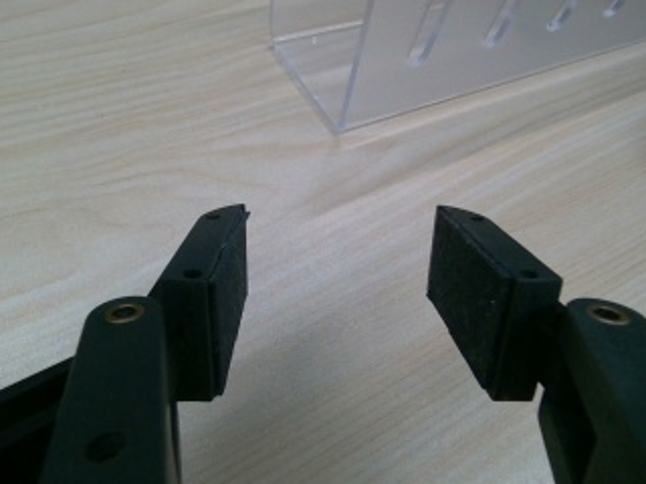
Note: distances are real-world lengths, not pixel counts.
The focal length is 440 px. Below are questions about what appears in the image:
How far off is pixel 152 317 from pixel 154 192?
0.098 metres

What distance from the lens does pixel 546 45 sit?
207mm

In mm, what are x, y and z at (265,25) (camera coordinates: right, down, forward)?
(-29, -109, 219)

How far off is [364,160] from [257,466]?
118 mm

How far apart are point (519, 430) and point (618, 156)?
145 mm

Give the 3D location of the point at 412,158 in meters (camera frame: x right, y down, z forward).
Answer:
(0.037, -0.035, 0.184)

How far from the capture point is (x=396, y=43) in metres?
0.155

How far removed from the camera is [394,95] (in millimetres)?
180

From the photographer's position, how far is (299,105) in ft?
0.626

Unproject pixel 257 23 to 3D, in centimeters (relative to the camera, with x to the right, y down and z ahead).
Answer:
(-3.3, -11.0, 21.8)

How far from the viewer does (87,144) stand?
0.162 m

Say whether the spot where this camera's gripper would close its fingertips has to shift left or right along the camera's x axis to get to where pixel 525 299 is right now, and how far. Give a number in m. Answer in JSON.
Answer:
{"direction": "right", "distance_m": 0.027}

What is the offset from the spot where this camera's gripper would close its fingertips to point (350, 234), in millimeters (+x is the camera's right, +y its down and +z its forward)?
(3, -5, 47)

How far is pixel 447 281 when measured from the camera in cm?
9.8

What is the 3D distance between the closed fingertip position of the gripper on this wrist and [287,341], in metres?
0.040

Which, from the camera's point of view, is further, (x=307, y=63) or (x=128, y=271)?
(x=307, y=63)

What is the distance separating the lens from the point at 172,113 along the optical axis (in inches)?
6.96

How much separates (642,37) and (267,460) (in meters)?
0.297

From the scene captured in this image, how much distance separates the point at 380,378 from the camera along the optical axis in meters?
0.132

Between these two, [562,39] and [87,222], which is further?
[562,39]

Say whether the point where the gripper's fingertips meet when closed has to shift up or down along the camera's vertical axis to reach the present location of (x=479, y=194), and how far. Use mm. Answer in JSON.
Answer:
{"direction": "up", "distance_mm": 21}

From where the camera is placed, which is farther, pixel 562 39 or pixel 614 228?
pixel 562 39

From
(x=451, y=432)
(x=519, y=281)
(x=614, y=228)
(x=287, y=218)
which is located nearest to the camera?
(x=519, y=281)

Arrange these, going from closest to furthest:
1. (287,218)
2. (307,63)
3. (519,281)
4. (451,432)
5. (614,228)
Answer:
(519,281) → (451,432) → (287,218) → (614,228) → (307,63)

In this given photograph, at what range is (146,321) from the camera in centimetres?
6.7

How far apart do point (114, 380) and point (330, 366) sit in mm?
84
